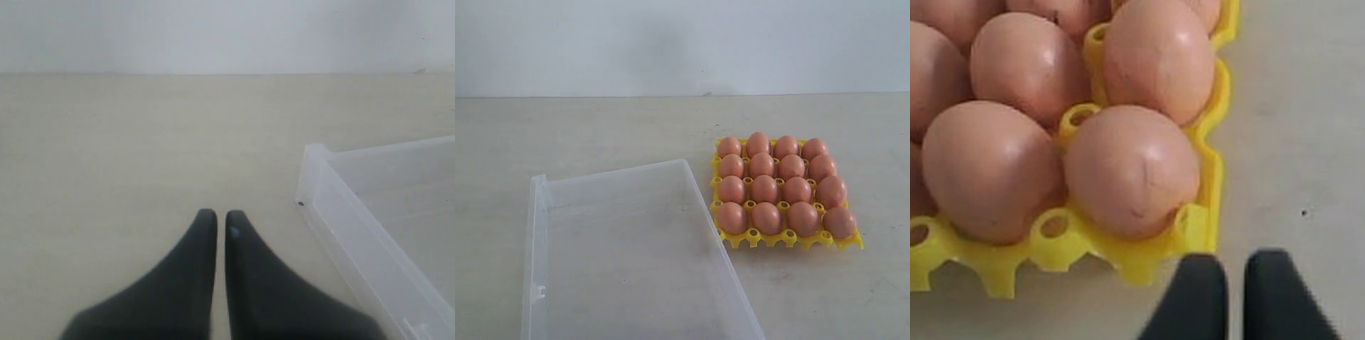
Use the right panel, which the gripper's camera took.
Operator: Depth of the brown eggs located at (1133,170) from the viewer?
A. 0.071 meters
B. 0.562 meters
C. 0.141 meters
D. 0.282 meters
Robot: D.
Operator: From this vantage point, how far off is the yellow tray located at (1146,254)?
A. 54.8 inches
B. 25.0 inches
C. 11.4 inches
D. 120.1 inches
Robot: C.
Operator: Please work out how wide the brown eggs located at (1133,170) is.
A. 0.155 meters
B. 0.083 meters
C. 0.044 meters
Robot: C.
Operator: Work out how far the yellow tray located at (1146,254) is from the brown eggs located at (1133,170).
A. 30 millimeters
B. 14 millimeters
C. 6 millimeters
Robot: A.
